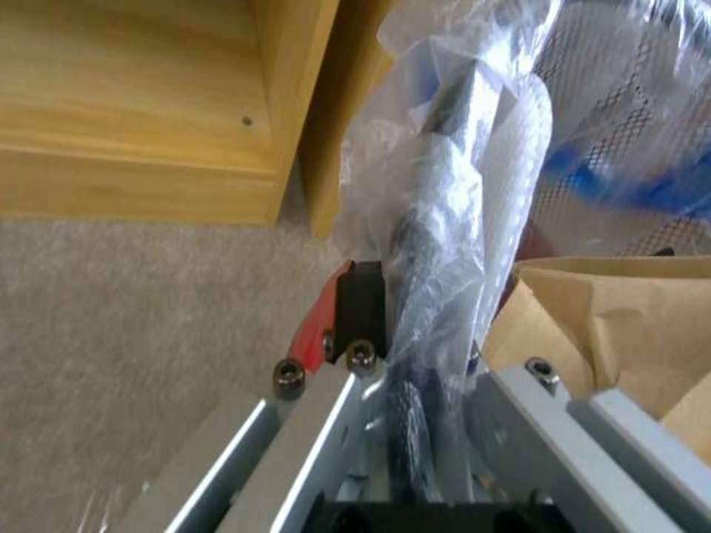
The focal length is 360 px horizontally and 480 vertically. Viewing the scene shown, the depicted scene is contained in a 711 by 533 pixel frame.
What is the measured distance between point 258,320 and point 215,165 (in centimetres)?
15.7

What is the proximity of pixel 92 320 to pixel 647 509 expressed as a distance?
1.580ft

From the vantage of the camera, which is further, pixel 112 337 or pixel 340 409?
pixel 112 337

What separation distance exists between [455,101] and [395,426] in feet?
0.255

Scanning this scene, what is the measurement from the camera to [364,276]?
11.9cm

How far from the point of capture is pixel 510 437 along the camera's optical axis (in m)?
0.081

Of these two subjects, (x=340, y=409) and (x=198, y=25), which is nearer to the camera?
(x=340, y=409)

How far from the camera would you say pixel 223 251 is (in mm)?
496

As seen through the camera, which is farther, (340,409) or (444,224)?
(444,224)

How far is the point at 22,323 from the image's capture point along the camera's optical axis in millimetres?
375

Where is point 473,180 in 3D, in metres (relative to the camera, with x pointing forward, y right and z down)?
(0.112, 0.037, -0.020)

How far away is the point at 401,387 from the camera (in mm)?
101

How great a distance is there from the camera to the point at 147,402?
0.390 meters

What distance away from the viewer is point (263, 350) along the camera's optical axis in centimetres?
46.5

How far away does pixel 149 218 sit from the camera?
46.4cm

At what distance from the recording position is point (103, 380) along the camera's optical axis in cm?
38.2

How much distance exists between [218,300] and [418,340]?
0.412 m

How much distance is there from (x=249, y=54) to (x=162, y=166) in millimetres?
215

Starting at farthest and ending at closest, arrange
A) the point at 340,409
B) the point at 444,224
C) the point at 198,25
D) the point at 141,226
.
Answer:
the point at 198,25, the point at 141,226, the point at 444,224, the point at 340,409

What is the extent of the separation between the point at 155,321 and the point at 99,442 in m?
0.108

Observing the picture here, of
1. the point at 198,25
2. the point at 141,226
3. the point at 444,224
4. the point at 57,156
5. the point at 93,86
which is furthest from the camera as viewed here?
the point at 198,25

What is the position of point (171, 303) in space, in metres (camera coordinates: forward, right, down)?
(0.441, -0.224, 0.035)

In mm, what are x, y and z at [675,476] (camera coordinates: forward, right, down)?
(64, 57, 28)
